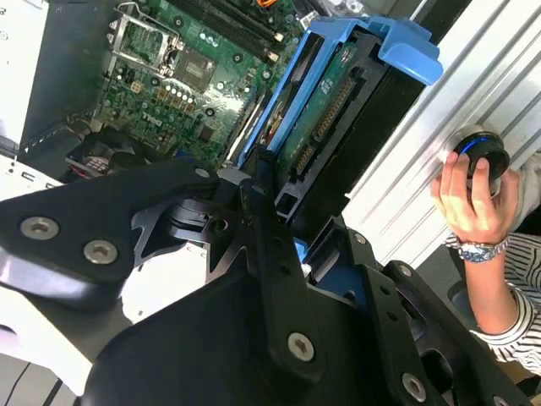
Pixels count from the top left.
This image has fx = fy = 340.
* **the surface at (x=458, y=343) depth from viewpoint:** 9.1 centimeters.
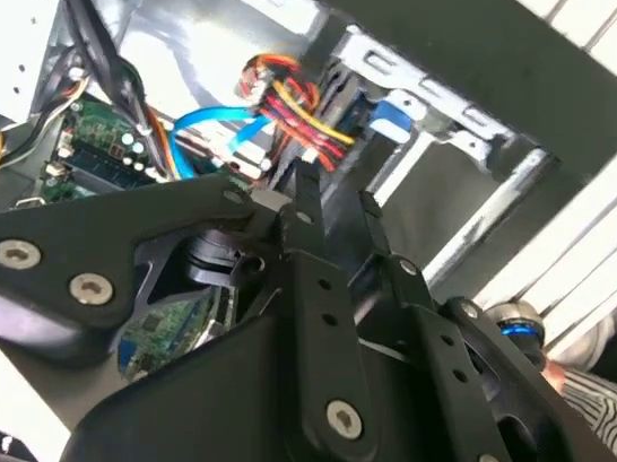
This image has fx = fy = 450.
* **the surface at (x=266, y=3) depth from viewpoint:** 15.7 centimeters.
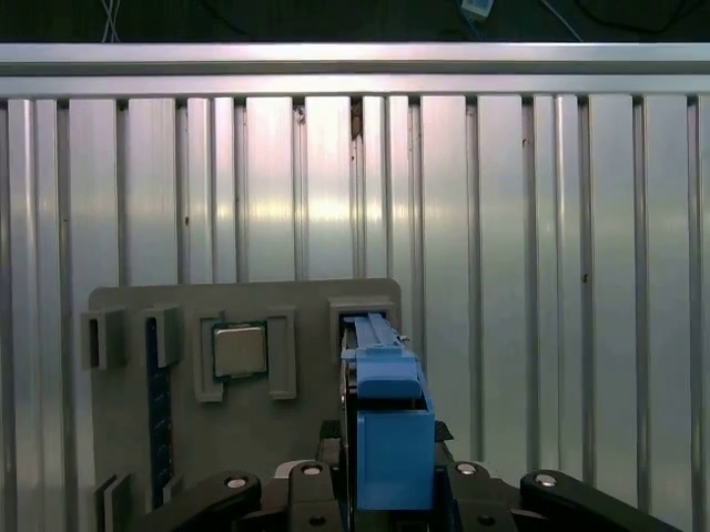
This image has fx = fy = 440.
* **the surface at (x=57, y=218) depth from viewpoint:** 29.6 centimeters.
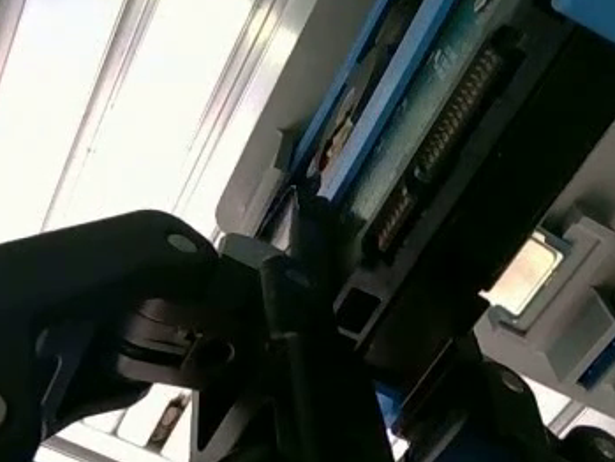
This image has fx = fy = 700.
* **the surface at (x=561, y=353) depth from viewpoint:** 27.9 centimeters.
